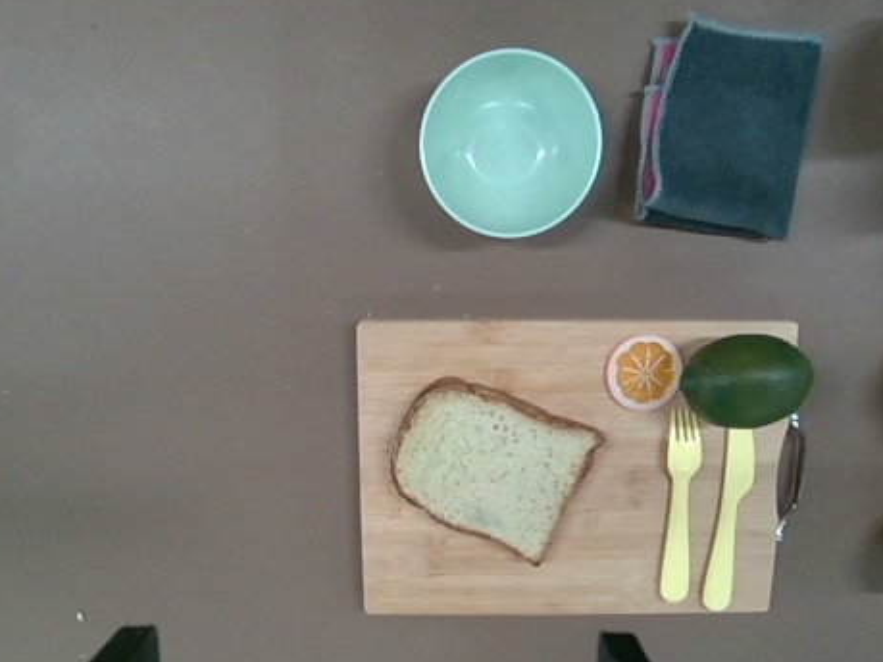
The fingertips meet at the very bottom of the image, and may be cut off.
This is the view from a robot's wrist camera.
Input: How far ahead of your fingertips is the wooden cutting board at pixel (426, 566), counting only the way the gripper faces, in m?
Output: Roughly 0.418 m ahead of the tips.
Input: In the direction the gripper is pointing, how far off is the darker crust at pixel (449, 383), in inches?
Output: Still 15.5 in.
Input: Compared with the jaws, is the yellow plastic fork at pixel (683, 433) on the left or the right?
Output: Right, no doubt.
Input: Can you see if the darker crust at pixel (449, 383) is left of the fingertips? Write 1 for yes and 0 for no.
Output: 0
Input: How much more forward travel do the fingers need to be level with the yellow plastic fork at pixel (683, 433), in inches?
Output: 15.5 in forward.
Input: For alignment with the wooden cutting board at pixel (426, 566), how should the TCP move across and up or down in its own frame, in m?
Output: It's 0.009 m right and 0.140 m down in the gripper's frame.
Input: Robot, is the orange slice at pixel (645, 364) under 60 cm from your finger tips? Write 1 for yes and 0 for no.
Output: 1
